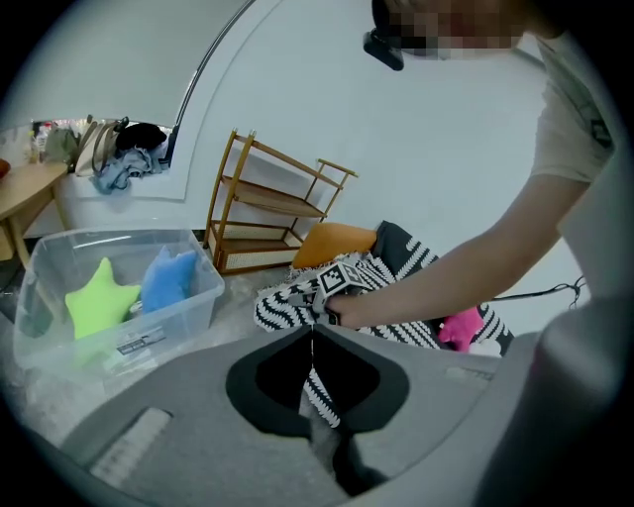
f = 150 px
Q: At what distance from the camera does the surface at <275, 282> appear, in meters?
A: Depth: 0.943 meters.
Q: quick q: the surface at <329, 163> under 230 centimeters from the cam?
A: Yes.
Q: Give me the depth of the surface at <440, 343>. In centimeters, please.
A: I'd estimate 49.6 centimeters.
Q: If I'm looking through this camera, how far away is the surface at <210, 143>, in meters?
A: About 0.563 meters from the camera.
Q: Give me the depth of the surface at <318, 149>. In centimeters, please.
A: 100.8 centimeters or so.
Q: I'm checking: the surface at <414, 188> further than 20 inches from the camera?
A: Yes.
